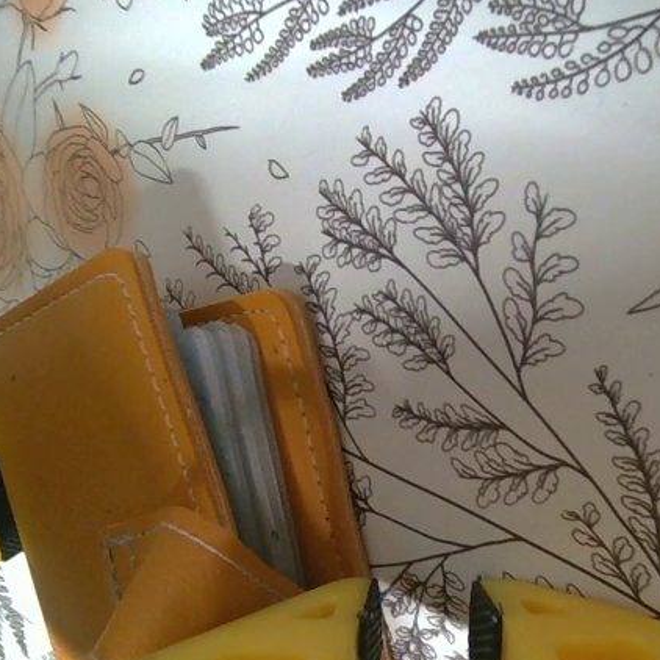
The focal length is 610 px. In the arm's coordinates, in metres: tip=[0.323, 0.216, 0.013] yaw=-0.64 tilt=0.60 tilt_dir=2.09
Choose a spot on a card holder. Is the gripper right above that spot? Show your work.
Card holder: at (74, 418)
Spot straight below the gripper: (439, 593)
Offset right in the picture ≈ -0.056 m
Offset up in the picture ≈ 0.027 m
Picture right, in the arm's axes = (cos(yaw), sin(yaw)) = (cos(-0.64), sin(-0.64)) = (0.802, -0.597)
Picture up, in the arm's axes = (-sin(yaw), cos(yaw)) = (0.597, 0.802)
Move = offset right × picture right + offset up × picture up = -0.056 × (0.802, -0.597) + 0.027 × (0.597, 0.802) = (-0.029, 0.055) m
New position = tip + move = (0.323, 0.216) + (-0.029, 0.055) = (0.294, 0.271) m
Distance to move = √((-0.029)² + 0.055²) = 0.062 m
Lined up (within 0.02 m)? 0.062 ≥ 0.02, so no
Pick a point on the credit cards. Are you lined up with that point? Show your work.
Credit cards: at (238, 441)
Spot straight below the gripper: (439, 593)
Offset right in the picture ≈ -0.029 m
Offset up in the picture ≈ 0.024 m
Picture right, in the arm's axes = (cos(yaw), sin(yaw)) = (cos(-0.64), sin(-0.64)) = (0.802, -0.597)
Picture up, in the arm's axes = (-sin(yaw), cos(yaw)) = (0.597, 0.802)
Move = offset right × picture right + offset up × picture up = -0.029 × (0.802, -0.597) + 0.024 × (0.597, 0.802) = (-0.009, 0.037) m
New position = tip + move = (0.323, 0.216) + (-0.009, 0.037) = (0.314, 0.253) m
Distance to move = √((-0.009)² + 0.037²) = 0.038 m
Lined up (within 0.02 m)? 0.038 ≥ 0.02, so no
